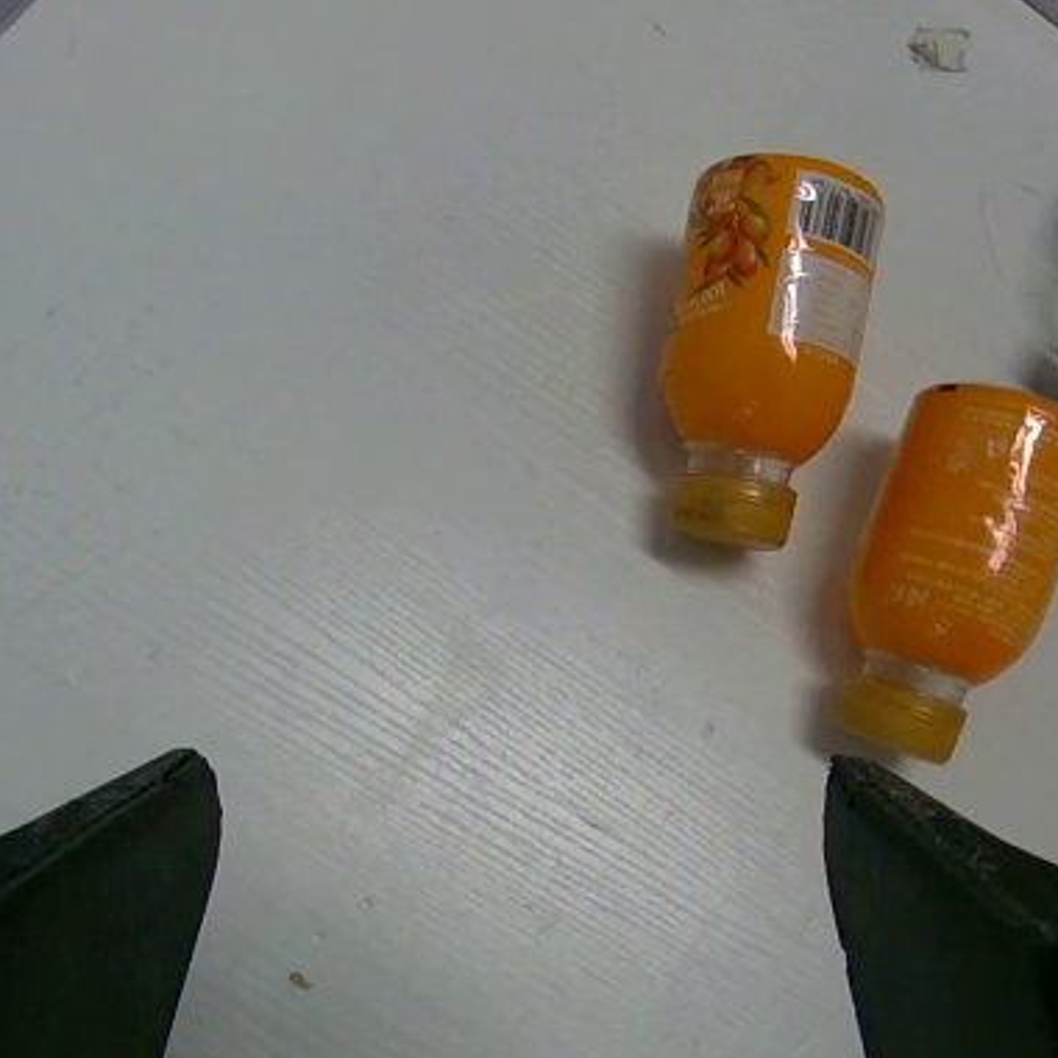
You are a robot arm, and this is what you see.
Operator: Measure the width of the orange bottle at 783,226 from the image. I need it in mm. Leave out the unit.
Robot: 58
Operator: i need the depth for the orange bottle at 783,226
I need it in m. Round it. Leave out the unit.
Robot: 0.33
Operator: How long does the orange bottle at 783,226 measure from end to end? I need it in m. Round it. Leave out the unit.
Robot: 0.12
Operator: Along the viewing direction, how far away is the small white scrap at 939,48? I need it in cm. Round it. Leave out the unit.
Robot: 45
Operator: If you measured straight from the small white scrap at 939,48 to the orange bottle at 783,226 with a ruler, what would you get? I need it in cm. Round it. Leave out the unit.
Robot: 19
